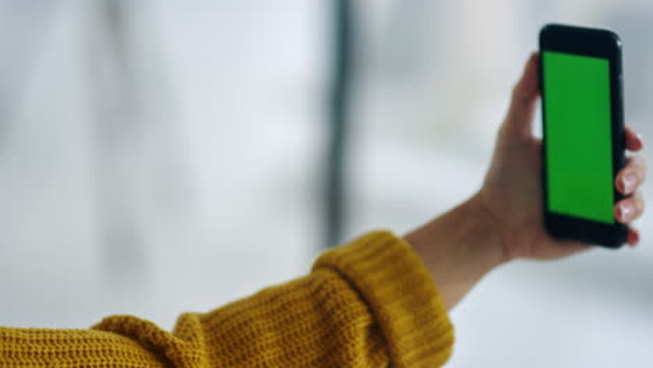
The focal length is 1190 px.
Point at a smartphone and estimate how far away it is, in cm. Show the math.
Location: (582, 133)
Opposite edges: (576, 27), (585, 241)
Apparent span = √((585 - 576)² + (241 - 27)²) = 214 px
Actual span ≈ 13.5 cm
Distance from the camera = focal length · actual span / apparent span = 1190 · 13.5 / 214 = 75.1 cm
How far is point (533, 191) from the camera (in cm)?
79.4
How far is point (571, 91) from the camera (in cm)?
74.5
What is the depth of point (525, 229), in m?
0.789
